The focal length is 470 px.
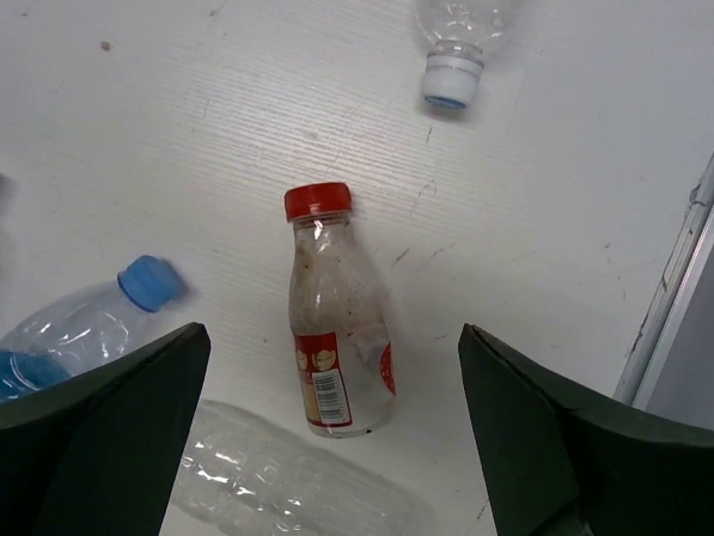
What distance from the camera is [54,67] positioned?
0.304m

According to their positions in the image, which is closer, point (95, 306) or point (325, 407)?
point (325, 407)

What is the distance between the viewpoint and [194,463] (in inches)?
13.11

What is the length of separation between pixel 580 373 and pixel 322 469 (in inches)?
7.50

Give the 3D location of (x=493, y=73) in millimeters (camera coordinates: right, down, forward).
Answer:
(84, -120, 292)

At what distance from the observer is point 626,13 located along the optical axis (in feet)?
0.934

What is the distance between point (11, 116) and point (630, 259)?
41.8cm

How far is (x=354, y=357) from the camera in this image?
272mm

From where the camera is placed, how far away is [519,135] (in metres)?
0.296

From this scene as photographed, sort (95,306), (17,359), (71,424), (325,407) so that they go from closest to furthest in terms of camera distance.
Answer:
(71,424) → (325,407) → (17,359) → (95,306)

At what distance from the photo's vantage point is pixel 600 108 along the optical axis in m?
0.292

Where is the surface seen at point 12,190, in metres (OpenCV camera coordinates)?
(-0.235, -0.053, 0.315)

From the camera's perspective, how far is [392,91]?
29.6 centimetres

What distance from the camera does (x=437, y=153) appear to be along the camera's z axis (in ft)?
0.983

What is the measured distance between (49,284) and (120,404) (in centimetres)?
28.4

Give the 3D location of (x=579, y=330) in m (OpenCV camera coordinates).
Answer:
(0.148, 0.042, 0.309)

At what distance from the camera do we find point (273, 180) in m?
0.306

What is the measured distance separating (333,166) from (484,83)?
0.108 m

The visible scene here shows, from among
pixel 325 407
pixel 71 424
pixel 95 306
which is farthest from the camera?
pixel 95 306

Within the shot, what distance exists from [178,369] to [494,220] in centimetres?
23.2

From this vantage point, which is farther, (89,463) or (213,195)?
(213,195)

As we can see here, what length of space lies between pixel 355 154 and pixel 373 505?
245 mm

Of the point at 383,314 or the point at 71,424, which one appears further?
the point at 383,314
